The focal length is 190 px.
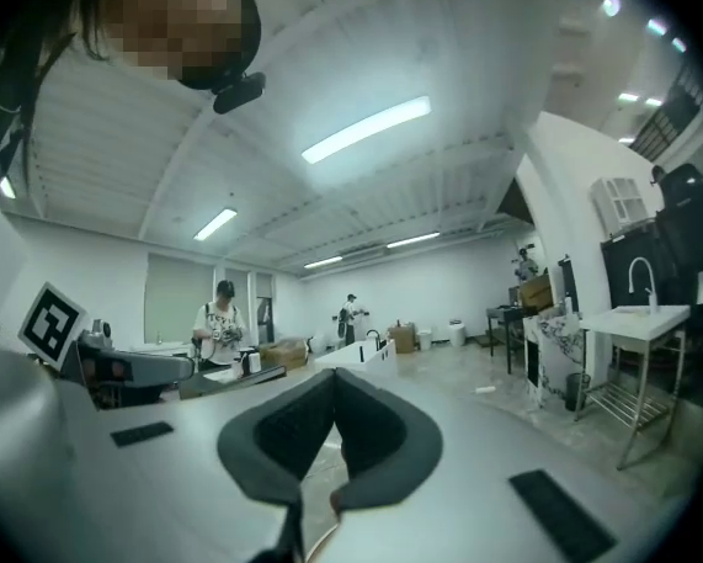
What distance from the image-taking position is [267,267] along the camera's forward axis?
4.889 m

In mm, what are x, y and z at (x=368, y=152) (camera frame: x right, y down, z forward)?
(224, -1497, 1892)

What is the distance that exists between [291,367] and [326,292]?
2430 mm

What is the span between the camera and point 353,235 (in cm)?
418.4

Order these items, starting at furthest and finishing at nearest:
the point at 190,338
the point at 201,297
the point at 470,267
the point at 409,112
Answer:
the point at 470,267, the point at 201,297, the point at 190,338, the point at 409,112

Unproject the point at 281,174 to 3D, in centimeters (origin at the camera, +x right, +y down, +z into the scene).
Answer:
(-84.7, -132.9, 198.9)

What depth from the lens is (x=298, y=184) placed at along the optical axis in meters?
2.238

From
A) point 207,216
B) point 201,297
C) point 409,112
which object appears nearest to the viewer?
point 409,112

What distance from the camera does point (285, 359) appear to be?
11.914 feet

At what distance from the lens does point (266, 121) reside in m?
1.253

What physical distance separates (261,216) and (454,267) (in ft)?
14.290

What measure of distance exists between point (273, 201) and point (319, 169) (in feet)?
2.961

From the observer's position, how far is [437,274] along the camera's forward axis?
441.0 cm

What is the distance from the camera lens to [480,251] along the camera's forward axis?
13.209 feet

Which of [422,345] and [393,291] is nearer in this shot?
[422,345]

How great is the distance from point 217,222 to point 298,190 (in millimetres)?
1226

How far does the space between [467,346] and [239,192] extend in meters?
5.124

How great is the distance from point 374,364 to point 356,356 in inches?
10.41

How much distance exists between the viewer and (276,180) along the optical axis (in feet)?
6.794

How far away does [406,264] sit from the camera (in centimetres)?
470.6

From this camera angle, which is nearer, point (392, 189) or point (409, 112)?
point (409, 112)

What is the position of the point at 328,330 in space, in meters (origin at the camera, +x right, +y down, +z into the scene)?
(-0.690, 1.483, 5.420)

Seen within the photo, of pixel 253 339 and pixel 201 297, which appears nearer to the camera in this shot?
pixel 201 297
